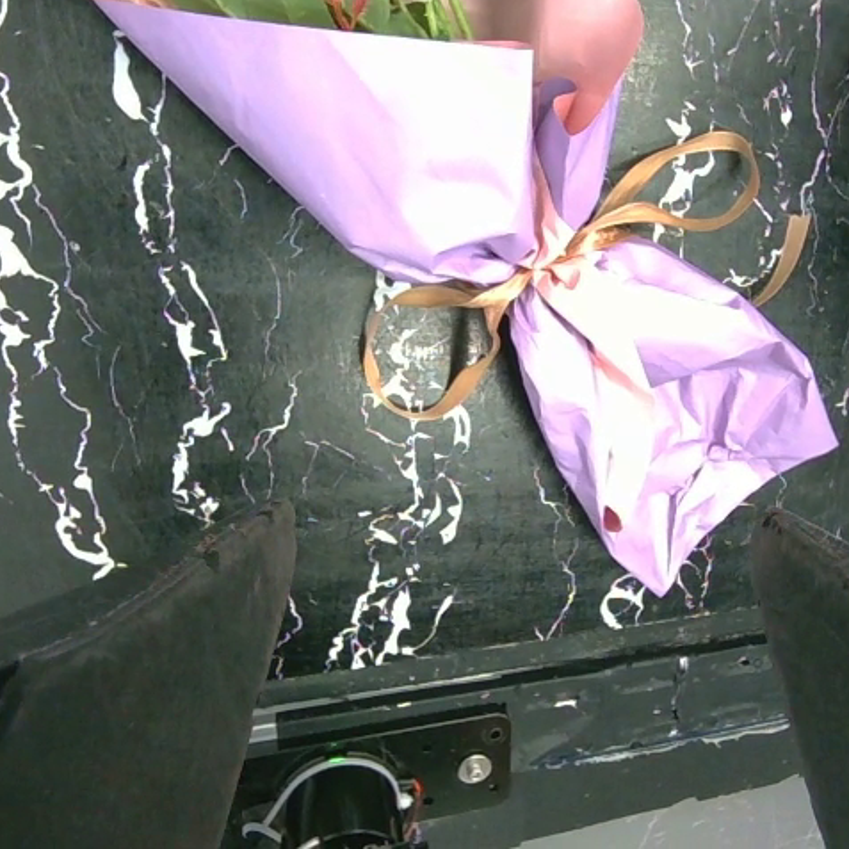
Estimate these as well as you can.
If the wrist camera rolled 180 degrees about its lens axis, on which side of the bouquet at pixel [431, 136] would the tan ribbon at pixel [620, 212] appear, left or right?
=> left
If you walked around to the far side and faced the camera, would the bouquet at pixel [431, 136] be on your right or left relative to the tan ribbon at pixel [620, 212]?
=> right
